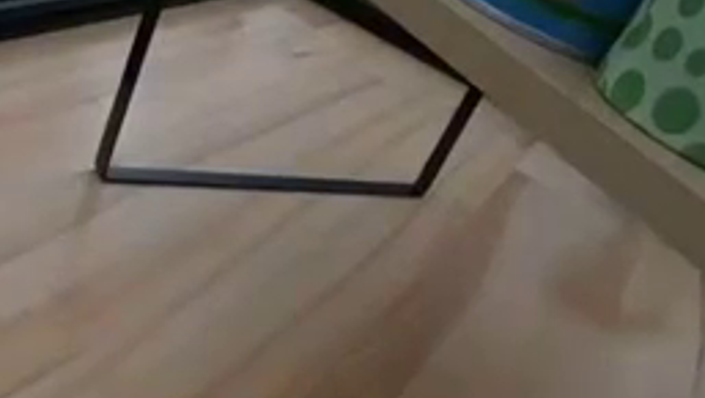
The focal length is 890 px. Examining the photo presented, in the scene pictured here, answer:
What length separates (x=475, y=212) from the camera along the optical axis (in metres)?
0.52

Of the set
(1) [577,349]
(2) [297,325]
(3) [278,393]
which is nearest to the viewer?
(3) [278,393]

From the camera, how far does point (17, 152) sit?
0.37 m

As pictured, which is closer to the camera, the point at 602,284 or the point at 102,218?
the point at 102,218

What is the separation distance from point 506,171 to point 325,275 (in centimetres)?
24.0

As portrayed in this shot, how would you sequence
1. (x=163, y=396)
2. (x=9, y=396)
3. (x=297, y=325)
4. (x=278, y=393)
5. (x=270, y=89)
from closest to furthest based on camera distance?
(x=9, y=396) → (x=163, y=396) → (x=278, y=393) → (x=297, y=325) → (x=270, y=89)

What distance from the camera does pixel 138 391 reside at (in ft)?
0.92

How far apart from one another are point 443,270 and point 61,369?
0.22 metres

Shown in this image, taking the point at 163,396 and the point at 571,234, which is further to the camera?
the point at 571,234

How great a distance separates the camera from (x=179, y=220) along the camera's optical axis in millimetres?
382

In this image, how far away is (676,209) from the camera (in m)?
0.19

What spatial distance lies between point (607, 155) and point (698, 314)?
0.36 m

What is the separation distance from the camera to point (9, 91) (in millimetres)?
416

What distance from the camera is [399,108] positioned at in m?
0.62

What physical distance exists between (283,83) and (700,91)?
38.5 cm

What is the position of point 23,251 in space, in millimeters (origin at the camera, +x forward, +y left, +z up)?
(318, 123, -19)

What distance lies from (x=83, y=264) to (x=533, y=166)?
37.9 centimetres

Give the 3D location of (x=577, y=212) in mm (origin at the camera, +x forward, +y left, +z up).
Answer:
(592, -139, -10)

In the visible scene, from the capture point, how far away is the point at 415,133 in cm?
59.4

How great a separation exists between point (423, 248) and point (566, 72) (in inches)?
9.17

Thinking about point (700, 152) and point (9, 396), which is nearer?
point (700, 152)

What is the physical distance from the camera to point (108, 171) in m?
0.39

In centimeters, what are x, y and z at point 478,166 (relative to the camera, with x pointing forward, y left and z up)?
(58.7, -7.7, 1.9)
